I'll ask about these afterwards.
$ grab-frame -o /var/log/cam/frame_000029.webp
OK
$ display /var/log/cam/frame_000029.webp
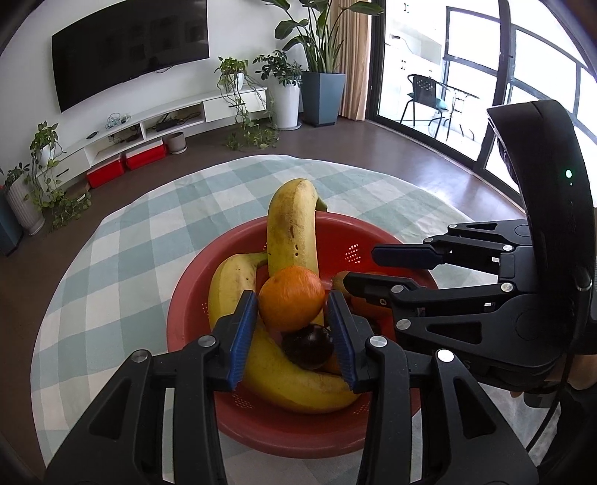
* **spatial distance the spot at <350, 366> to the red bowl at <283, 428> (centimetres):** 7
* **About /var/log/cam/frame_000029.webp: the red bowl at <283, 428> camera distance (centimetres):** 9
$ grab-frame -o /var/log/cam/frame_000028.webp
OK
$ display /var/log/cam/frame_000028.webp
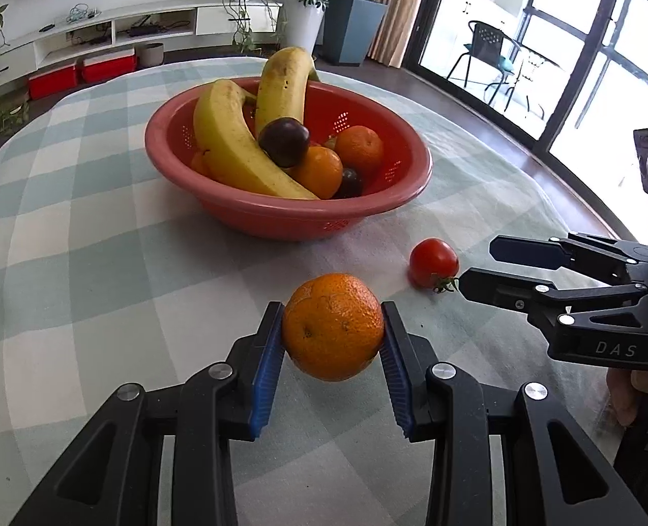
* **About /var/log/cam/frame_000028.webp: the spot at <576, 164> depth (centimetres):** 158
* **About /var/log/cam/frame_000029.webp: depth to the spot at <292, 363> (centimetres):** 12
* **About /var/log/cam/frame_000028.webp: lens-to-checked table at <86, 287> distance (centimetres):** 15
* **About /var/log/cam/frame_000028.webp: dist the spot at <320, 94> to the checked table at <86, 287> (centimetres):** 25
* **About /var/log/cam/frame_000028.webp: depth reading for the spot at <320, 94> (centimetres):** 26
